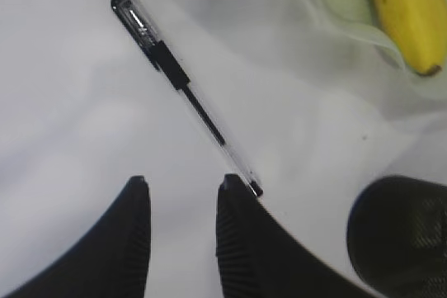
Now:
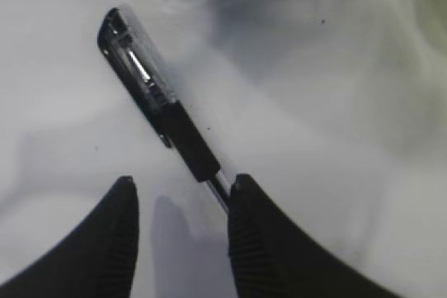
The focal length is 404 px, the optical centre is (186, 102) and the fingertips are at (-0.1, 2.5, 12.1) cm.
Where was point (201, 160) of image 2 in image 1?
[178, 75]
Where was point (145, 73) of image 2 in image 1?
[140, 23]
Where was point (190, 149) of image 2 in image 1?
[170, 69]
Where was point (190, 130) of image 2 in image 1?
[170, 57]
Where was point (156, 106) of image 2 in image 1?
[148, 42]
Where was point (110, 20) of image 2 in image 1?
out of view
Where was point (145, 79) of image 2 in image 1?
[141, 27]
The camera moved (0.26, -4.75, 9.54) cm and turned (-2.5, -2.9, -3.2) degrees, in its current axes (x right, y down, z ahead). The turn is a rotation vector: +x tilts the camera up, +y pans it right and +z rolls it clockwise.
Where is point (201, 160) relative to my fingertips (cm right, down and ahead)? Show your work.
Match in image 1: (178, 75)
Lens distortion: small
With the camera's turn undone = (178, 75) rotated by (2.5, 2.9, 3.2) degrees = (200, 57)
Shift in y = 57 − 160 = -103 px
Pixels from centre = 57 − 102 = -45 px
Depth = (focal length × move down − pixels from centre × move ahead) / shift = (404 × (-4.75) − (-45) × 9.54) / (-103) = (-1919 − (-429.3)) / (-103) = -1489.7 / (-103) = 14.5 cm
Right of the camera = (x − centre x) × depth / focal length = (201 − 186) × 14.5 / 404 = 0.5 cm
Down from the camera = (y − centre y) × depth / focal length = (160 − 102) × 14.5 / 404 = 2.1 cm
Offset = (right, down, depth) − fingertips = (0.5, 2.1, 14.5) − (-0.1, 2.5, 12.1) = (0.6, -0.4, 2.4) cm
If I closed now, would that point be between the fingertips? no
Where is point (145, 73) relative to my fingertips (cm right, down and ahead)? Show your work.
Match in image 1: (140, 23)
Lens distortion: small
With the camera's turn undone = (140, 23) rotated by (2.5, 2.9, 3.2) degrees = (165, 3)
Shift in y = 3 − 73 = -70 px
Pixels from centre = 3 − 102 = -99 px
Depth = (focal length × move down − pixels from centre × move ahead) / shift = (404 × (-4.75) − (-99) × 9.54) / (-70) = (-1919 − (-944.46)) / (-70) = -974.54 / (-70) = 13.9 cm
Right of the camera = (x − centre x) × depth / focal length = (145 − 186) × 13.9 / 404 = -1.4 cm
Down from the camera = (y − centre y) × depth / focal length = (73 − 102) × 13.9 / 404 = -1.0 cm
Offset = (right, down, depth) − fingertips = (-1.4, -1.0, 13.9) − (-0.1, 2.5, 12.1) = (-1.3, -3.5, 1.8) cm
If I closed now, would that point be between the fingertips? no
